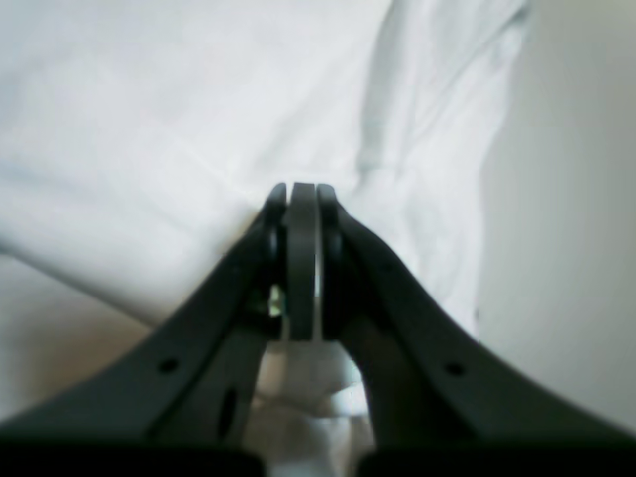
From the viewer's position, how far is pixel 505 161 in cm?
18.2

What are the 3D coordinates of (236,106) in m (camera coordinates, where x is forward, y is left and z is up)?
(0.151, 0.034, 0.055)

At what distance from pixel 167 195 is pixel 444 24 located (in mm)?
144

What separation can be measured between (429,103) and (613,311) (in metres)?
0.148

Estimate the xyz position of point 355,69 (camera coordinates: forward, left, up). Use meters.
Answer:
(0.162, -0.017, 0.075)

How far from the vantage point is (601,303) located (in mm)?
192

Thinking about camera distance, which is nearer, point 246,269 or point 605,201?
point 246,269

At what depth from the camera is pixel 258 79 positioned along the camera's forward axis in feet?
0.505

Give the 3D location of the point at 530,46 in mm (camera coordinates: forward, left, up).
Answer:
(188, -110, 99)

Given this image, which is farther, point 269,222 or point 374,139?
point 374,139

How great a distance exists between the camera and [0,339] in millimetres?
127

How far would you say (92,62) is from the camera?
136 mm

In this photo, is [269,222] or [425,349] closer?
[425,349]

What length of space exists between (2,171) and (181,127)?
0.209 ft

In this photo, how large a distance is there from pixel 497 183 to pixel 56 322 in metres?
0.199

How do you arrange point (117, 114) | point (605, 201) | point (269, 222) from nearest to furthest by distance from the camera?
point (269, 222), point (117, 114), point (605, 201)

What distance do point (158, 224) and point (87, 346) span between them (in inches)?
2.05

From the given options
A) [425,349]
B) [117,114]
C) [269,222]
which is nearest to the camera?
[425,349]

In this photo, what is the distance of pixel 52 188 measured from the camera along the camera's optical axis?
129 mm

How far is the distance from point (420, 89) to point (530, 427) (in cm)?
15.0

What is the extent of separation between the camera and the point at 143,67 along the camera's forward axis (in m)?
0.142

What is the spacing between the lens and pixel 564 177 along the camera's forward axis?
19.1 cm

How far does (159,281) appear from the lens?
0.135 metres
